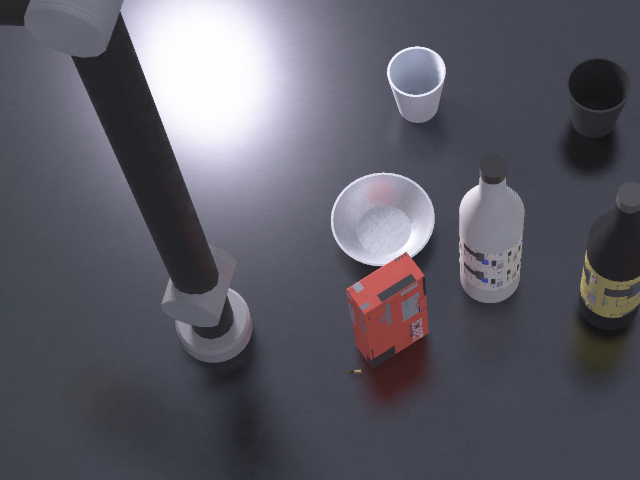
the bowl seen at (382,218) observed depth: 7 ft
camera range to the bottle seen at (491,234): 6 ft
estimated 3D distance, the surface at (607,293) to the bowl seen at (382,218): 1 ft
